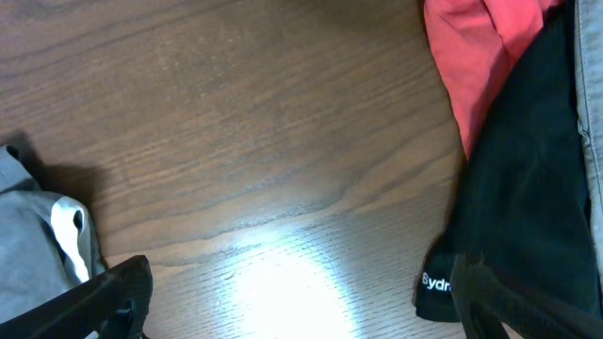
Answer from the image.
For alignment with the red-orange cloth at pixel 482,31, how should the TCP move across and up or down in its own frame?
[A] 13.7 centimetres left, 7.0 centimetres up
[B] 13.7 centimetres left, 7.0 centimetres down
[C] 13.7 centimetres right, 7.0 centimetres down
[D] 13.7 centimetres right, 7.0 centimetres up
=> D
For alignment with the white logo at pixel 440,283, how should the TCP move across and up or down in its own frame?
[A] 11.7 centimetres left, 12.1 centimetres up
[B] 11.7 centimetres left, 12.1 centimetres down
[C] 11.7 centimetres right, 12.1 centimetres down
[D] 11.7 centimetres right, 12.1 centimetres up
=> C
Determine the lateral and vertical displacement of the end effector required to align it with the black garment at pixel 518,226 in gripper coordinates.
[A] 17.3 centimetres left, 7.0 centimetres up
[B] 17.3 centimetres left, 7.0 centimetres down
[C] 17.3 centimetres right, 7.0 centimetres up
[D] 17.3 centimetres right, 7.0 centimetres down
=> D
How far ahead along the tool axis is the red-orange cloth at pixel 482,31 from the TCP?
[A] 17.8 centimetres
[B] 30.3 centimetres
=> A
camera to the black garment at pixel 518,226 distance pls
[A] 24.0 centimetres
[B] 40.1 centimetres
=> A
